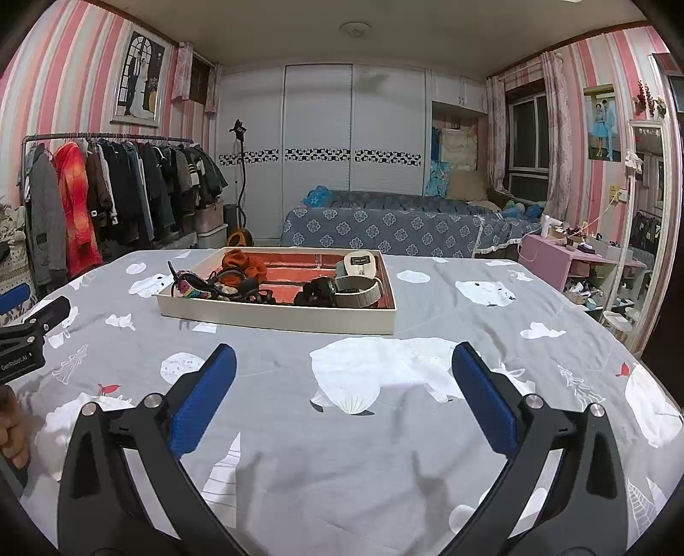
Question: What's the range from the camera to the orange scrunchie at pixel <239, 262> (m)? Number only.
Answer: 0.42

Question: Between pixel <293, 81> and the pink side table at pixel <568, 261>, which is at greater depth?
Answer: pixel <293, 81>

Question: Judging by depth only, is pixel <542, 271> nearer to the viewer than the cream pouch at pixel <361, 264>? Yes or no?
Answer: No.

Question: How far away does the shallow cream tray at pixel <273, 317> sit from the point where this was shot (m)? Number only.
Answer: 0.30

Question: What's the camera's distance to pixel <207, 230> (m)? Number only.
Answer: 2.67

